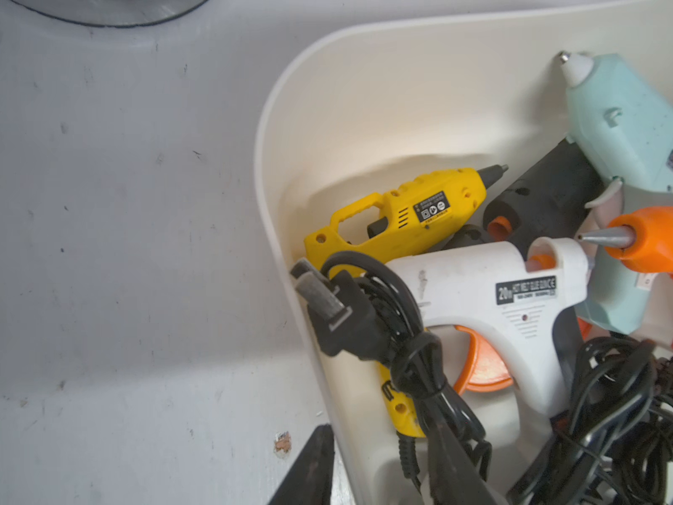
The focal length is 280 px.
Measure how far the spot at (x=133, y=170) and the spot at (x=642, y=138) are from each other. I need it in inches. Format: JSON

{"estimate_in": 10.3}

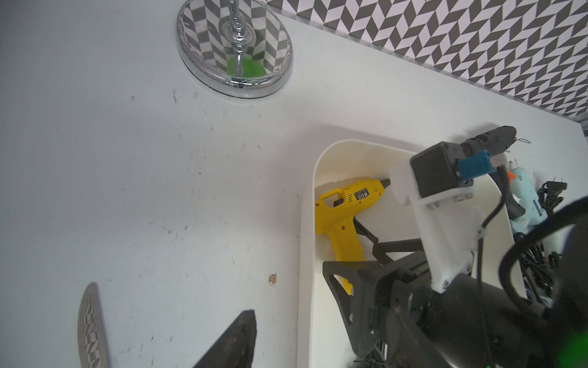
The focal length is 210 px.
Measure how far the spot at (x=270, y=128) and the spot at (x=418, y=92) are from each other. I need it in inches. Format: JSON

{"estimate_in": 13.0}

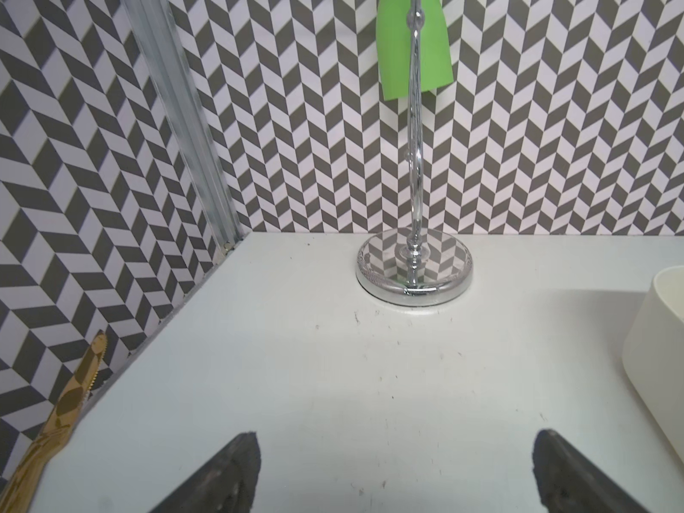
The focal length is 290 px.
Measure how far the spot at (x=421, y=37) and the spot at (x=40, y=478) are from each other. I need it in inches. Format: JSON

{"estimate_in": 18.4}

